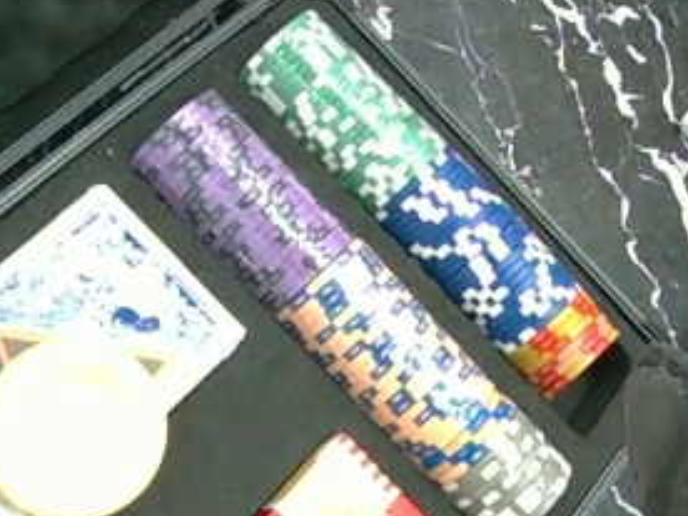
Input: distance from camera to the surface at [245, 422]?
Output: The camera is 33.1cm from the surface at [245, 422].
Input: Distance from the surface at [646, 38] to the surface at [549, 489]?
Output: 25.8cm or so.
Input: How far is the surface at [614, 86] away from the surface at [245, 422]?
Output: My estimate is 26.1cm.
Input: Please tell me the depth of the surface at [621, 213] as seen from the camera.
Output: Maybe 47.7cm.
